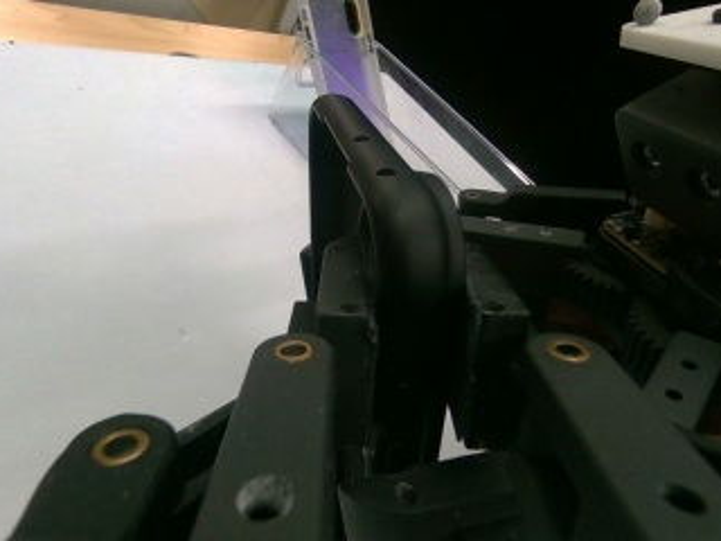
[request] How far into the scene is the case near x=390, y=260, counting from the camera?
a. 14.6 cm
b. 25.4 cm
c. 8.5 cm
[reply] c.
[request] How far into the scene is the spot at x=34, y=147, counting from the camera?
a. 27.2 cm
b. 14.8 cm
c. 4.4 cm
d. 8.1 cm
[reply] a.
[request] How far into the scene is the spot at x=266, y=228, counting from the camera?
a. 66.7 cm
b. 14.9 cm
c. 31.5 cm
[reply] c.
